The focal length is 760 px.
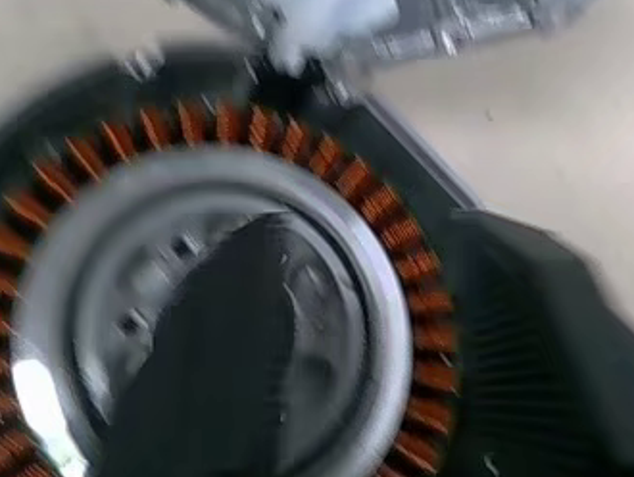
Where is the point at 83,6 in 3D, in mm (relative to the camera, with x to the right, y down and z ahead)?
(-47, -47, 147)

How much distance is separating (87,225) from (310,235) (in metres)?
0.035

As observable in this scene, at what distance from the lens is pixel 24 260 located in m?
0.112

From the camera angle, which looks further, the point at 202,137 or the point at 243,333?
the point at 202,137

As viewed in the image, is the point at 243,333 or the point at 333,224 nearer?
the point at 243,333

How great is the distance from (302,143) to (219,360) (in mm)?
63

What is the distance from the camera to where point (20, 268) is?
0.112 metres

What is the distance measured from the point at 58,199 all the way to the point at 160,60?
0.090 feet

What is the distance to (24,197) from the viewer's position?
114 millimetres

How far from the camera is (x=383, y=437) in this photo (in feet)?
0.386

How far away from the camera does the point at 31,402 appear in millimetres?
106

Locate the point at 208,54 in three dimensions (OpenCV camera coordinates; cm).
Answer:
(-1.8, -3.0, 12.3)

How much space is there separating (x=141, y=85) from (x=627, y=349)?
3.28 inches

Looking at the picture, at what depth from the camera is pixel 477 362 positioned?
0.093 meters

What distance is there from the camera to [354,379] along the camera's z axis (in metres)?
0.118

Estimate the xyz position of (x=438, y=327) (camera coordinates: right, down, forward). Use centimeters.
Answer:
(2.0, 1.4, 12.6)

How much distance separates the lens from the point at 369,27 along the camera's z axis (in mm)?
120

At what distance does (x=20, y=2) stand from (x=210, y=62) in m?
0.049

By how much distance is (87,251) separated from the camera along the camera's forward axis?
0.114 m

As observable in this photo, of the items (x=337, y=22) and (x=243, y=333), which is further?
(x=337, y=22)

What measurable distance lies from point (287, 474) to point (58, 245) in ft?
0.155
